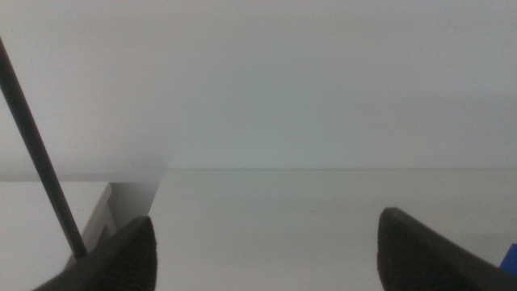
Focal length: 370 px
**If the hand keeps moving straight where it points, how far until the fingertips are level with the dark pole?**
11.9 in

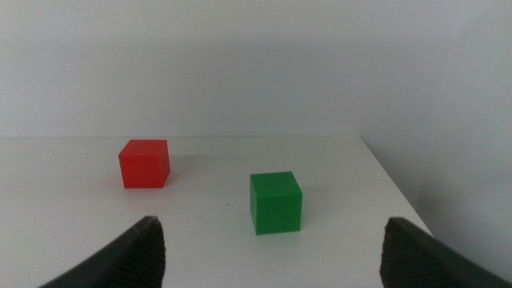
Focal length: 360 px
**If the hand keeps moving straight where it points, how far until the fingertips are level with the green cube @ <276, 193>?**
9.8 in

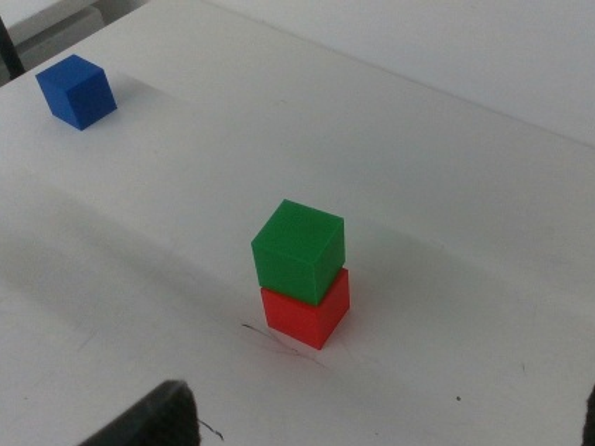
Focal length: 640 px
**If the hand keeps moving straight where it points, how far until the fingertips are level with the red cube @ <301, 319>?**
13.6 in

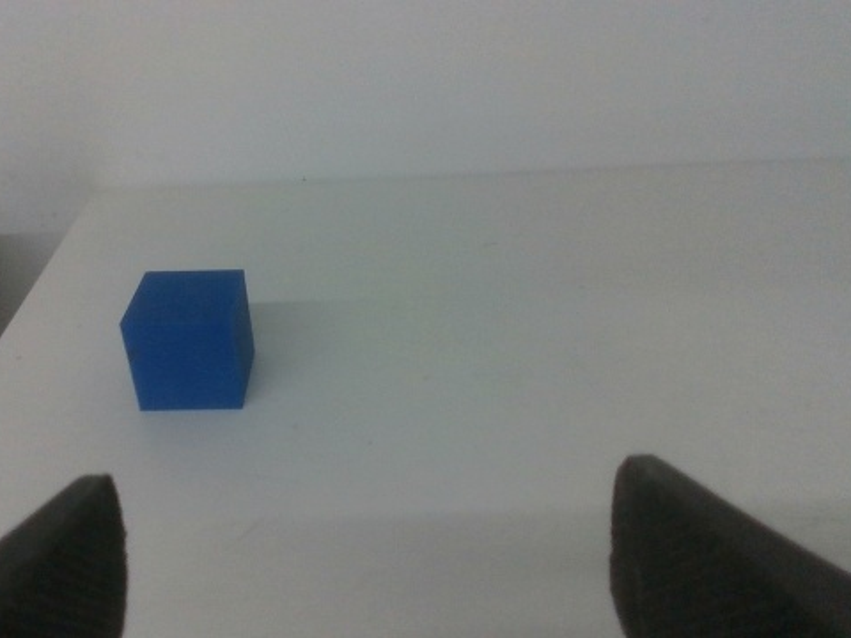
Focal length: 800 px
**If the hand keeps moving straight where it points, how far until the fingertips are level with the blue cube?**
9.4 in

